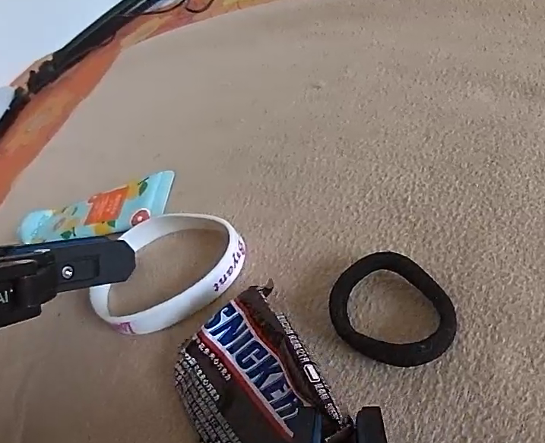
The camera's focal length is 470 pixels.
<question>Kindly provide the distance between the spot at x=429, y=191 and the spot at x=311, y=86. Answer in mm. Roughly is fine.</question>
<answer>105 millimetres.</answer>
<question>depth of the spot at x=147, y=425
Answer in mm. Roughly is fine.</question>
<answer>148 millimetres.</answer>
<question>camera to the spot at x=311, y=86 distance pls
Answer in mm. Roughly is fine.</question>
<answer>244 millimetres.</answer>
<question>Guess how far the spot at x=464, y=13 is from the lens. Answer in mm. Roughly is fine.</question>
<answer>239 millimetres.</answer>
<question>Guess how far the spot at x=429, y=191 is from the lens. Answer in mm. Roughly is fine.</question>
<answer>166 millimetres.</answer>
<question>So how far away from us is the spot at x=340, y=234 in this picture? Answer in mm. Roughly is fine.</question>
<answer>169 millimetres.</answer>
